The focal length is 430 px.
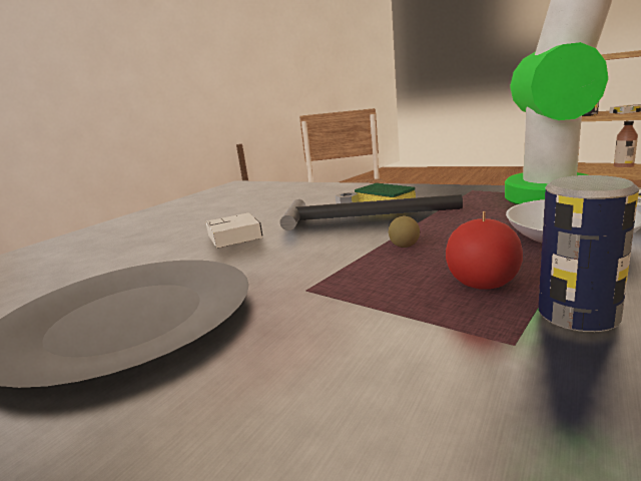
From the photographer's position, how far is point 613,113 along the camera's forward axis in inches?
56.19

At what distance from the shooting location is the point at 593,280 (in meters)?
0.33

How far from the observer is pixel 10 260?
2.416ft

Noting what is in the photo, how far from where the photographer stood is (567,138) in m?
0.66

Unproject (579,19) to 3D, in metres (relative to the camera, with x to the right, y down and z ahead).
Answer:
(0.378, -0.322, 0.603)

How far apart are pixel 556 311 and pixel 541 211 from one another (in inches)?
11.50

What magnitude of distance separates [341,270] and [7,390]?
1.108 ft

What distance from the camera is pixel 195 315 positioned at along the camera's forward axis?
0.45 m

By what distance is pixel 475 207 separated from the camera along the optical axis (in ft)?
2.37

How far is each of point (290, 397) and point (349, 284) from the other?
19.2cm

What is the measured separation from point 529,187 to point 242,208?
0.55 m

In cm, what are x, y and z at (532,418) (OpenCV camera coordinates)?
(13.6, 11.5, 26.8)

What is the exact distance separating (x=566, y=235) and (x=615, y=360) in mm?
99

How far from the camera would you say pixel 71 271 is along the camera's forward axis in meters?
0.65

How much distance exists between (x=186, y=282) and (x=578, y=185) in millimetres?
435

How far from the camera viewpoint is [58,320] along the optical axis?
0.49 metres

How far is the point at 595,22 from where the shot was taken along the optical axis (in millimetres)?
603

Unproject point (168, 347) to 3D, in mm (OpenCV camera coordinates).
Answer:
(-131, 93, 384)
